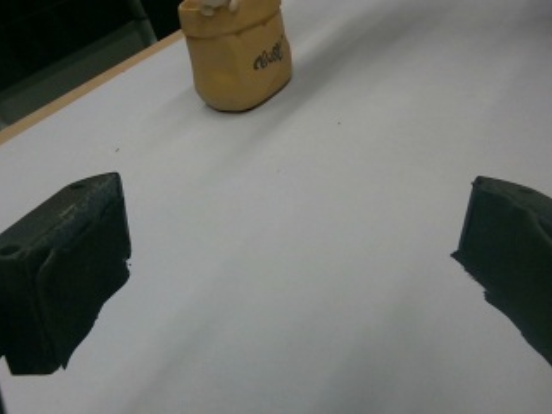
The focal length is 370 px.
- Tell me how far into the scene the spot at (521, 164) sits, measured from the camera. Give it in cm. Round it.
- Roughly 20 centimetres
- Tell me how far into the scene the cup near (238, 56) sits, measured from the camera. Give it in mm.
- Roughly 268 millimetres
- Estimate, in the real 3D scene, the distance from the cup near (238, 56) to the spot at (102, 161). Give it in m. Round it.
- Roughly 0.13 metres
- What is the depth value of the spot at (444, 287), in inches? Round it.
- Roughly 6 inches
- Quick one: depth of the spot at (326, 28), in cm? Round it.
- Roughly 39 centimetres
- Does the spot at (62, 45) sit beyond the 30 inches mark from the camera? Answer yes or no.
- Yes
